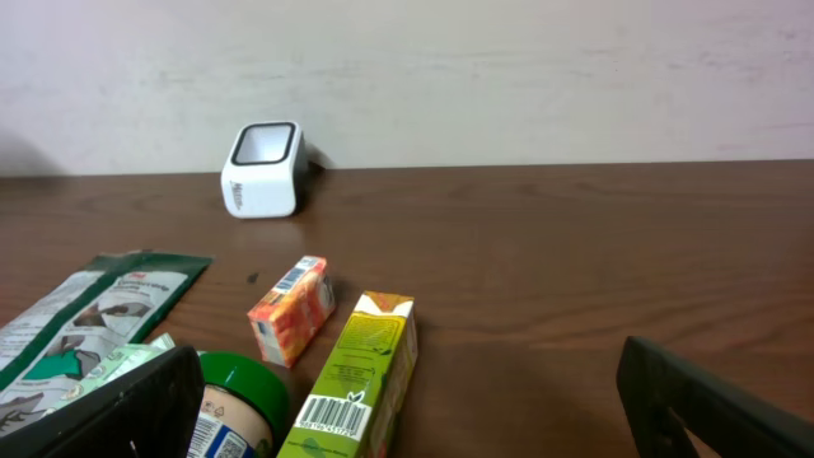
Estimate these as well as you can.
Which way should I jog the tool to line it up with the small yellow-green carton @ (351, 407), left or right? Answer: Left.
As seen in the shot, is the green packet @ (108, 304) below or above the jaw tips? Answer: Above.
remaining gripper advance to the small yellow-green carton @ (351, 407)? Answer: 8.1 centimetres.
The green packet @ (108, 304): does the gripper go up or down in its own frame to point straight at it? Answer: Down.
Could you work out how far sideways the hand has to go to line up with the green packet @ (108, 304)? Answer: Left 25.9 centimetres.
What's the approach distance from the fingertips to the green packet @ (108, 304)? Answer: 22.3 centimetres.
